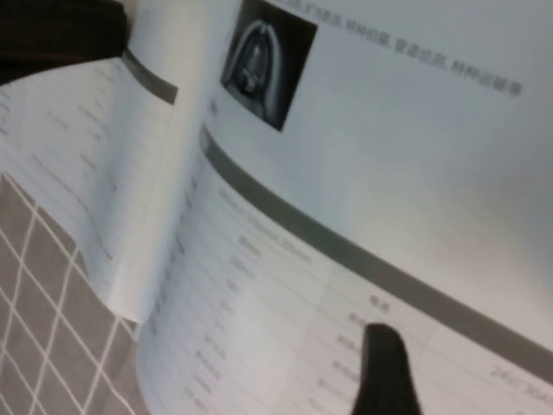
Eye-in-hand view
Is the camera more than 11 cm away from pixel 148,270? Yes
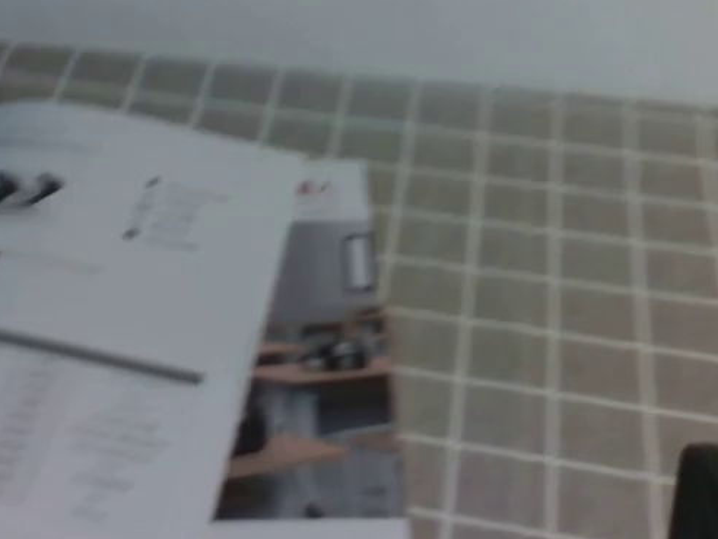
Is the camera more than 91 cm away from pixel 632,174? No
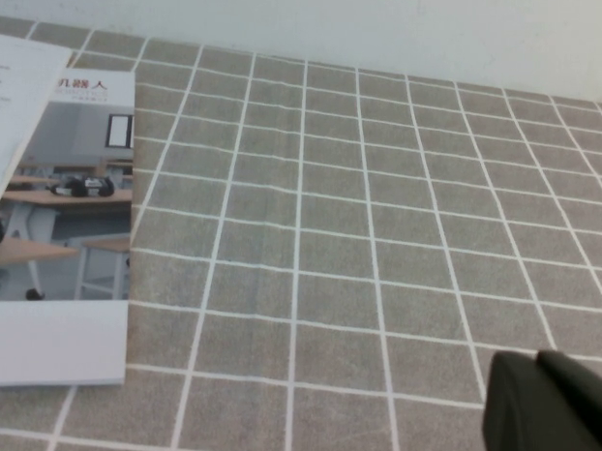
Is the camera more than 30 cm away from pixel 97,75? Yes
